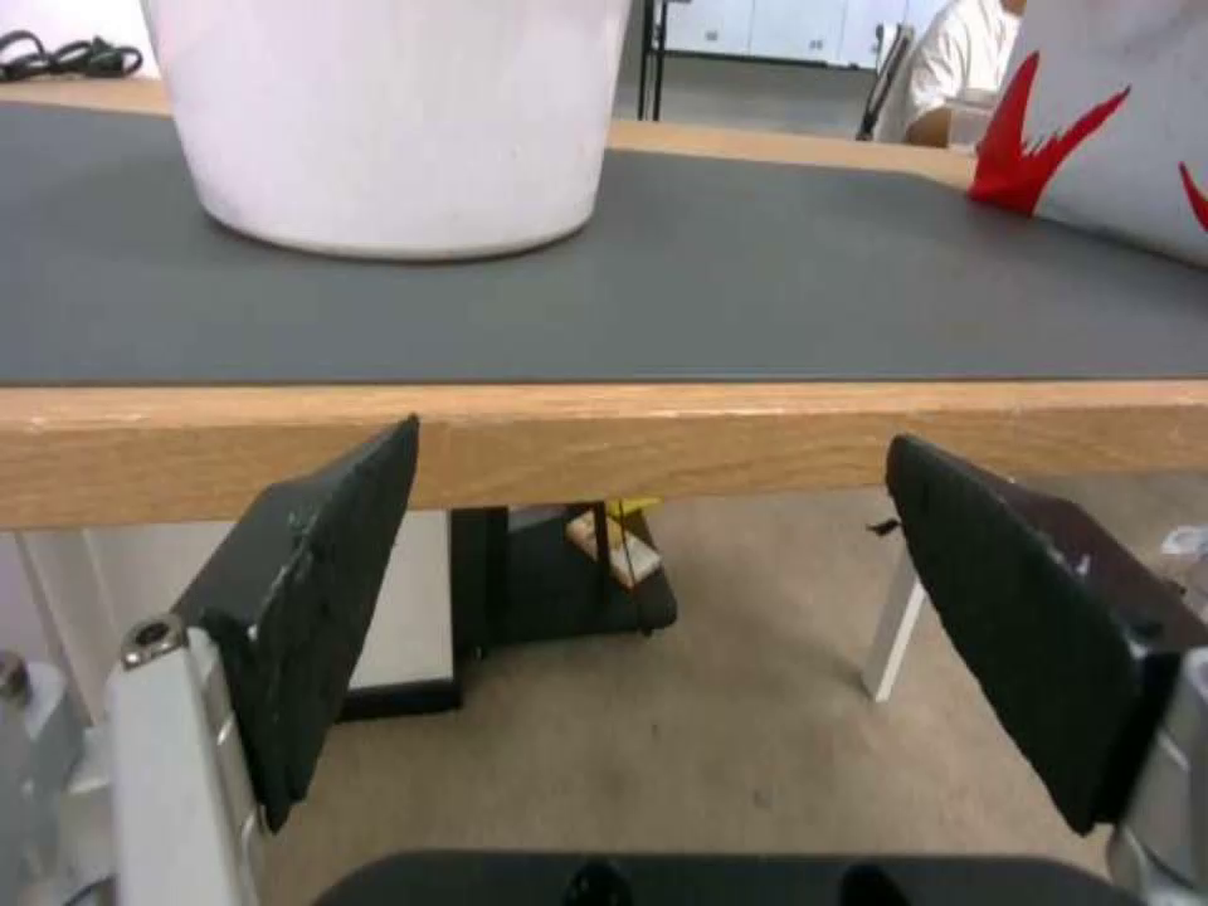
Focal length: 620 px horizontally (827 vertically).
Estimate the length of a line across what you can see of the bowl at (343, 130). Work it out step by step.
Actual size ≈ 18.9 cm
Edges: (176, 130), (608, 130)
Size in pixels = 608 - 176 = 432 px
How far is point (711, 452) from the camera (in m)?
0.211
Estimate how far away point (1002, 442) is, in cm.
23.8
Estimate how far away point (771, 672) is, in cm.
123.1
